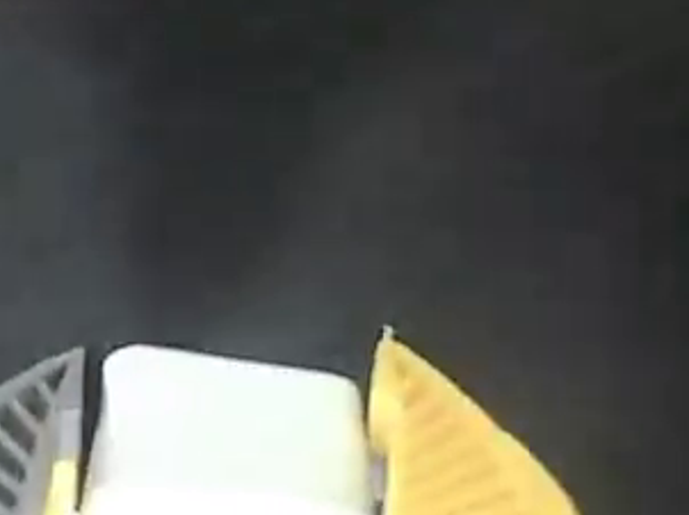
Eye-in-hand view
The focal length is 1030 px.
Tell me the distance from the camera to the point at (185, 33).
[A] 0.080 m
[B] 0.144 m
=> [B] 0.144 m
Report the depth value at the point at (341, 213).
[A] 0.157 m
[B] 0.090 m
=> [A] 0.157 m
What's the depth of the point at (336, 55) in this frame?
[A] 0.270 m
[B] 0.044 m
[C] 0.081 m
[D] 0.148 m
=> [D] 0.148 m
